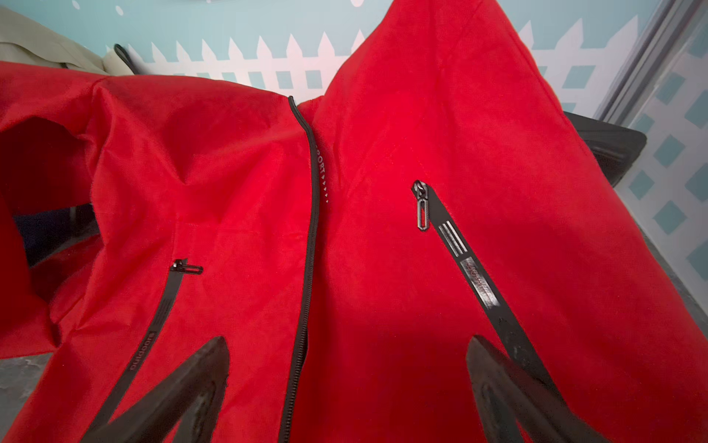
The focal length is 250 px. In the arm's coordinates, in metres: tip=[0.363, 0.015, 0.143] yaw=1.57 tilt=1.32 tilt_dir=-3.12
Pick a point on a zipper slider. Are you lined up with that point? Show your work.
Zipper slider: at (419, 188)
Where the gripper would land if lowered straight down: (362, 429)
Gap right in the picture ≈ 0.056 m
Gap up in the picture ≈ 0.134 m
Picture right, in the arm's axes = (cos(yaw), sin(yaw)) = (cos(1.57), sin(1.57)) = (0.001, 1.000)
Picture up, in the arm's axes = (-sin(yaw), cos(yaw)) = (-1.000, 0.001)
Move = gap right * picture right + gap up * picture up = 0.056 * (0.001, 1.000) + 0.134 * (-1.000, 0.001) = (-0.134, 0.056) m
New position = tip + move = (0.363, 0.015) + (-0.134, 0.056) = (0.229, 0.071) m
Distance to move = sqrt((-0.134)^2 + 0.056^2) = 0.145 m
Lined up (within 0.02 m)? 0.145 >= 0.02, so no
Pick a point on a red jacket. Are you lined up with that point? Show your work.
Red jacket: at (193, 165)
Where the gripper would land if lowered straight down: (362, 429)
Gap right in the picture ≈ -0.164 m
Gap up in the picture ≈ 0.184 m
Picture right, in the arm's axes = (cos(yaw), sin(yaw)) = (cos(1.57), sin(1.57)) = (0.001, 1.000)
Picture up, in the arm's axes = (-sin(yaw), cos(yaw)) = (-1.000, 0.001)
Move = gap right * picture right + gap up * picture up = -0.164 * (0.001, 1.000) + 0.184 * (-1.000, 0.001) = (-0.184, -0.164) m
New position = tip + move = (0.363, 0.015) + (-0.184, -0.164) = (0.179, -0.149) m
Distance to move = sqrt((-0.184)^2 + (-0.164)^2) = 0.246 m
Lined up (within 0.02 m)? 0.246 >= 0.02, so no
